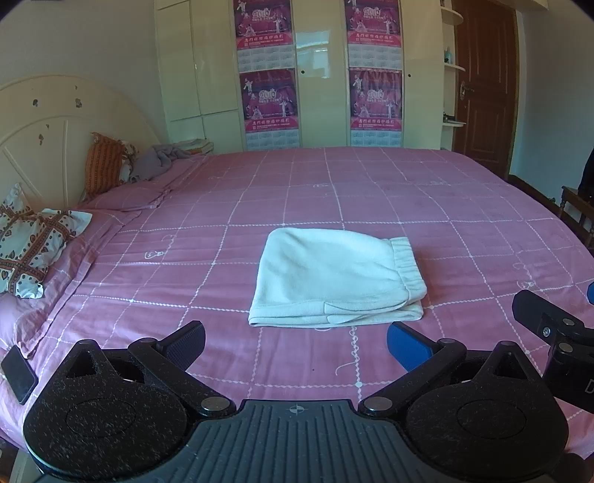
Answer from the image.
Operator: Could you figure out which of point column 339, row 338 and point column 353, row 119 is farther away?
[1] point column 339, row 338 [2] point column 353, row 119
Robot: 2
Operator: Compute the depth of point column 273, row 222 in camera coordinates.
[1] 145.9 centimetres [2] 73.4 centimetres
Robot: 2
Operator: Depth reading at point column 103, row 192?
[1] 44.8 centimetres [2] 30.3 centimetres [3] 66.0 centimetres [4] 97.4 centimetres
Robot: 4
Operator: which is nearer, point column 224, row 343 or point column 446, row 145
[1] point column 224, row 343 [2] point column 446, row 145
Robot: 1
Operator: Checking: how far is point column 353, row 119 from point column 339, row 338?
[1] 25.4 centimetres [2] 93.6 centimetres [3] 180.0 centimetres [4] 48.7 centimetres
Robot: 3
